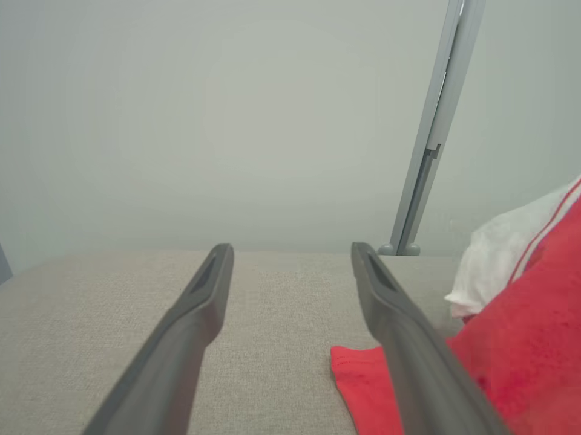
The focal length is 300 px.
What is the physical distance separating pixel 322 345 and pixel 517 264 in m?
0.179

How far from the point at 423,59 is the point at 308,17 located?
24.4cm

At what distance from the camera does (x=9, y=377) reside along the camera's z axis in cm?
23.3

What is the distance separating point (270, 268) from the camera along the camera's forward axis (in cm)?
40.6

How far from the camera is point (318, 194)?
69.6cm

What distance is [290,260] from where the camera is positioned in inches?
17.09

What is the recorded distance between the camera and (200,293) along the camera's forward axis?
0.081 metres

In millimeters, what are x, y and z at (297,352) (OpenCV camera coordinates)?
(6, 124, 267)

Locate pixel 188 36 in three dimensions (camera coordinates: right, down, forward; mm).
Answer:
(-184, -328, 548)

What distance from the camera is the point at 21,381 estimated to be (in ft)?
0.755

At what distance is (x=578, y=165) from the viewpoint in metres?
0.705

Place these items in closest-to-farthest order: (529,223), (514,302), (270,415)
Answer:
(514,302), (270,415), (529,223)

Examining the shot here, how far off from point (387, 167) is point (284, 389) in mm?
567

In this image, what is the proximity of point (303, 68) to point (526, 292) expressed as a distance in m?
0.541

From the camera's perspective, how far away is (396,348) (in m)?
0.069

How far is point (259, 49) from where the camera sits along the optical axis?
568 millimetres

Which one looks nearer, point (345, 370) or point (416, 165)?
point (345, 370)

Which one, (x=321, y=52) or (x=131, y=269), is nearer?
(x=131, y=269)

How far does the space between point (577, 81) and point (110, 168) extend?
3.375 feet

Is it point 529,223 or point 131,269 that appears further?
point 131,269

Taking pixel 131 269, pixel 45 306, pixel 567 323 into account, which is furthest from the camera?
pixel 131 269

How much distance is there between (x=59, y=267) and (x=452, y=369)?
488mm

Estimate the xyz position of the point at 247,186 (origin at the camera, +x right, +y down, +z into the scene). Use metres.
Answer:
(-0.097, -0.069, 0.673)
